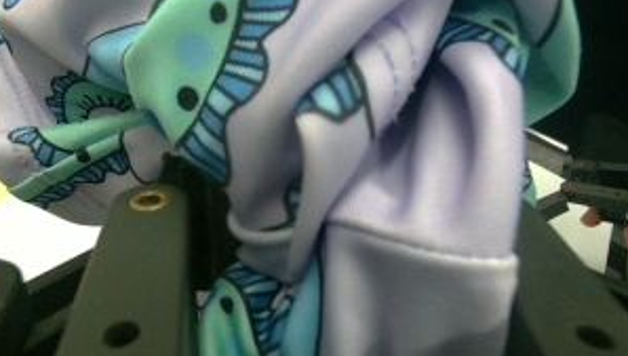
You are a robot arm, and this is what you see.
<question>What's the range from the camera to the spot at pixel (544, 89) (cm)? Roughly is fine.</question>
<answer>9 cm</answer>
<question>Is the spot at pixel (331, 184) nearer than 10 cm to the camera or not? (yes/no)</question>
<answer>yes</answer>
<question>Not the pixel distance, the real one: how far is the spot at pixel (557, 81) from the spot at pixel (331, 184) (cm)? Roughly is fine.</question>
<answer>5 cm</answer>
<question>Depth of the spot at pixel (182, 49) from the viewer (cm)? Roughly is fine.</question>
<answer>7 cm</answer>
<question>distance from the spot at pixel (544, 89) to the spot at pixel (182, 49) (cm)? Roughly is fine.</question>
<answer>7 cm</answer>
